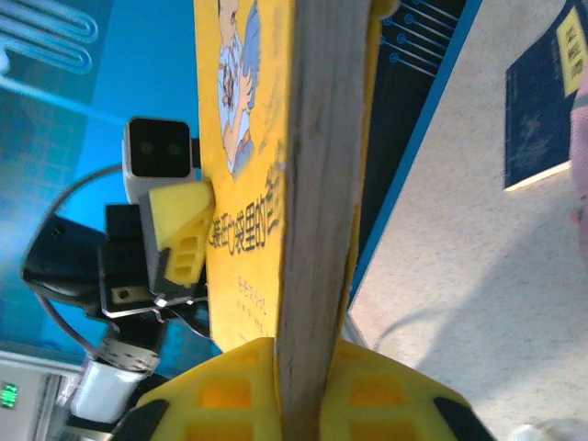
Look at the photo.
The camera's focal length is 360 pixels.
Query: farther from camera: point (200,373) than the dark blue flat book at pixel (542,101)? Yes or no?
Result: no
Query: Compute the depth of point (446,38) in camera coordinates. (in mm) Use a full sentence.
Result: In this image, the depth of point (446,38) is roughly 706 mm.
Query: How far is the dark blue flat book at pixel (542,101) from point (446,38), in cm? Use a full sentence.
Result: Point (446,38) lies at a distance from the dark blue flat book at pixel (542,101) of about 37.0 cm.
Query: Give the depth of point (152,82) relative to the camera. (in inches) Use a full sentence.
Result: The camera is separated from point (152,82) by 27.8 in.
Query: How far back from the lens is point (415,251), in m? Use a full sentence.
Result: The camera sees point (415,251) at a depth of 0.592 m.
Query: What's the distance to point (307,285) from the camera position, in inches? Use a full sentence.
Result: Point (307,285) appears at a camera distance of 2.5 in.
